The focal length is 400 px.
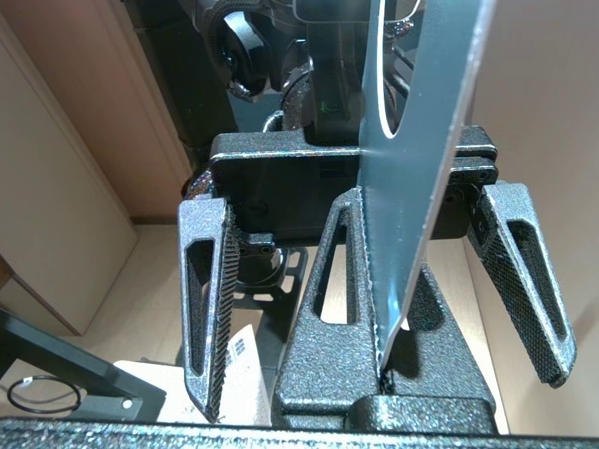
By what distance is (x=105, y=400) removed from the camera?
290 millimetres

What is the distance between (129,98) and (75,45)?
0.20 metres

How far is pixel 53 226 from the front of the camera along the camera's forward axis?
4.353 feet

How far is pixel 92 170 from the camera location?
58.51 inches

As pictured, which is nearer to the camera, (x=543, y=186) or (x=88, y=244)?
(x=543, y=186)

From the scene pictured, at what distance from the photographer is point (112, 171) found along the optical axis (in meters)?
1.54

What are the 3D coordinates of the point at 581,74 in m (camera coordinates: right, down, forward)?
(0.366, -0.195, 0.495)

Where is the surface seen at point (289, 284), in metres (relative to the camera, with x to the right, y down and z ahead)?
(-0.015, 0.100, 0.666)

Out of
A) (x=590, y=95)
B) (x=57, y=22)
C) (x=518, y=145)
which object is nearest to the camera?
(x=590, y=95)

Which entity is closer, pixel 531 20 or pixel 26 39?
pixel 531 20

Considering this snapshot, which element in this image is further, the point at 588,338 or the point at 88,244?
the point at 88,244

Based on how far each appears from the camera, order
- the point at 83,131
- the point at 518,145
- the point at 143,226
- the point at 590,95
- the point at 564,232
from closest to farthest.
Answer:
the point at 590,95
the point at 564,232
the point at 518,145
the point at 83,131
the point at 143,226

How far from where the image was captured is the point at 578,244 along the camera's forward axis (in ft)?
1.74

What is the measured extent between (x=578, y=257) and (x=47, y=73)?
1.50 meters

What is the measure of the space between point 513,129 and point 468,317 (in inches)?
21.56

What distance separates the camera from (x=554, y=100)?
1.879ft

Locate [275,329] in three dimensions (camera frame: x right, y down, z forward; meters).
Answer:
(-0.035, 0.158, 0.602)

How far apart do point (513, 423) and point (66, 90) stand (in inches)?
62.17

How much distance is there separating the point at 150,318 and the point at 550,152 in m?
1.26

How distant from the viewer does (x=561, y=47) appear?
1.783 feet

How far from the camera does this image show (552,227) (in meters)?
0.60

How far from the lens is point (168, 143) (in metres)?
1.42

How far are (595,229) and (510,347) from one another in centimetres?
45.9
